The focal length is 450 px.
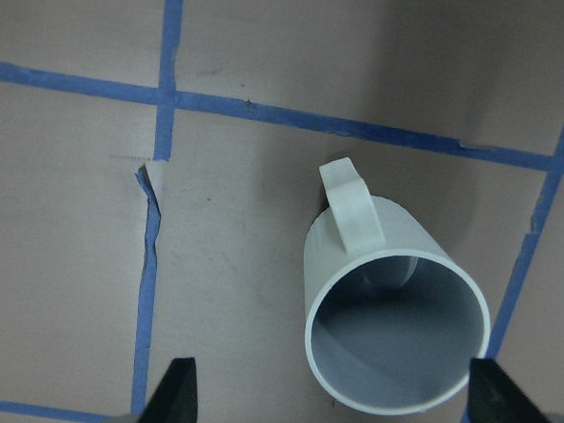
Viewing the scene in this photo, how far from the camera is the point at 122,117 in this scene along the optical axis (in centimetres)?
26.5

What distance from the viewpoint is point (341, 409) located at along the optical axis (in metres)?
0.329

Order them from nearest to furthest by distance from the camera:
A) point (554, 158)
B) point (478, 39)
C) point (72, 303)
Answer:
point (478, 39), point (554, 158), point (72, 303)

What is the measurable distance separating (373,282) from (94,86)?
0.209m

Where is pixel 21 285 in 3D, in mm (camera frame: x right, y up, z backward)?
(-171, -49, -299)

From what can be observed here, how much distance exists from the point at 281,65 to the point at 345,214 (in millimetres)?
108

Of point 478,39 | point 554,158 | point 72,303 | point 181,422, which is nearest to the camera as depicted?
point 181,422

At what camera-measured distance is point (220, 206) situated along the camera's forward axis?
0.281 m

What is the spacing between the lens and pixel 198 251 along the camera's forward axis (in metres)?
0.291

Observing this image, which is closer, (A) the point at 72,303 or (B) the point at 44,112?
(B) the point at 44,112

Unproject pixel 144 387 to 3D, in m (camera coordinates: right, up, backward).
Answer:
(-0.098, -0.126, -0.323)

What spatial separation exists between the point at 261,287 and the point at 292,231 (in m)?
0.045

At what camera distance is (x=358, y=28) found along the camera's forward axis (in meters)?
0.249

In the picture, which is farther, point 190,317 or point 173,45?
point 190,317

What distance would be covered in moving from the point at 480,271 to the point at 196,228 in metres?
0.188

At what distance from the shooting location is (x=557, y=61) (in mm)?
252

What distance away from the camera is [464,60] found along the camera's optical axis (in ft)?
0.829

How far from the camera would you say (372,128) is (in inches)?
10.40

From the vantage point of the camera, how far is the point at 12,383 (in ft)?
1.060

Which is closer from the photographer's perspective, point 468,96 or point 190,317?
point 468,96

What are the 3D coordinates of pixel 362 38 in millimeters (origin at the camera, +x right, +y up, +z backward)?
(45, 98, -250)

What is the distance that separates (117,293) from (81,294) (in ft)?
0.078

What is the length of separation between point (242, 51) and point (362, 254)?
0.138 metres
